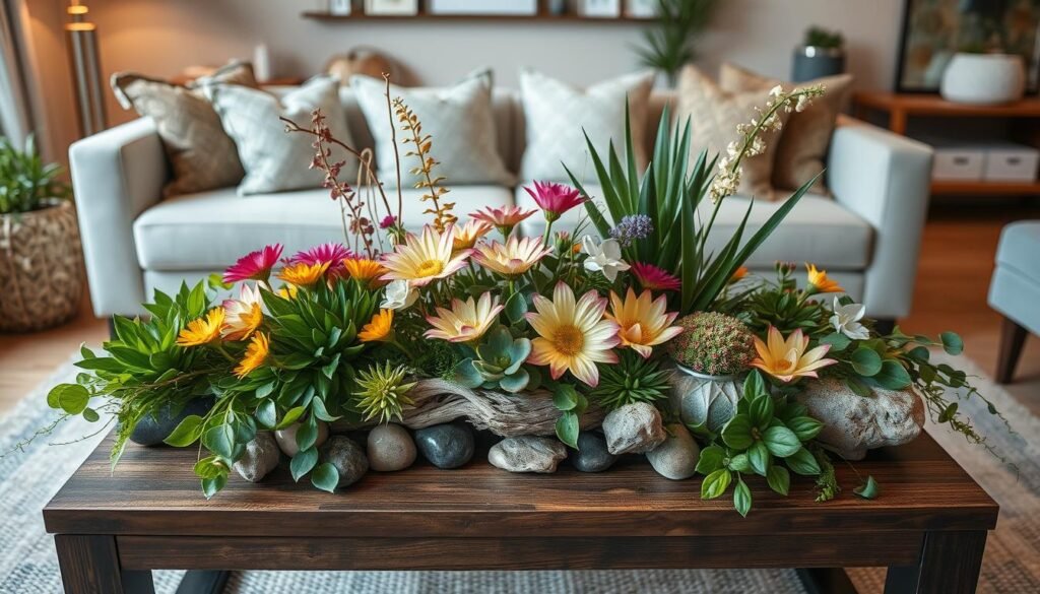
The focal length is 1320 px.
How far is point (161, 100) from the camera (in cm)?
317.4
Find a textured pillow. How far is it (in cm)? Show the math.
Pixel: (444, 127)
Edges: (359, 104), (496, 147)
Span in the image = sqrt((496 - 359)**2 + (147 - 104)**2) = 144 px
Physical span ~ 36.2 cm
Depth = focal length * physical span / span in the image = 1320 * 36.2 / 144 = 331.8 cm
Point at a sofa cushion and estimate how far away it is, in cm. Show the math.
Pixel: (264, 222)
Edges: (136, 239), (511, 195)
Span in the image = sqrt((511 - 136)**2 + (239 - 195)**2) = 378 px
Physical span ~ 86.2 cm
Depth = focal length * physical span / span in the image = 1320 * 86.2 / 378 = 301.0 cm
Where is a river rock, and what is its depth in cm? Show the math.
Pixel: (862, 416)
Edges: (797, 400), (923, 424)
Span in the image = sqrt((923 - 797)**2 + (424 - 400)**2) = 128 px
Physical span ~ 18.2 cm
Depth = focal length * physical span / span in the image = 1320 * 18.2 / 128 = 187.7 cm
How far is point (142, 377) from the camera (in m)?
1.87
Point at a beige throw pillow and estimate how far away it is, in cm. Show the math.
Pixel: (188, 126)
Edges: (137, 74), (229, 185)
Span in the image = sqrt((229 - 137)**2 + (185 - 74)**2) = 144 px
Physical span ~ 35.2 cm
Depth = focal length * physical span / span in the image = 1320 * 35.2 / 144 = 322.7 cm
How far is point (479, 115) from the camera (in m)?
3.34
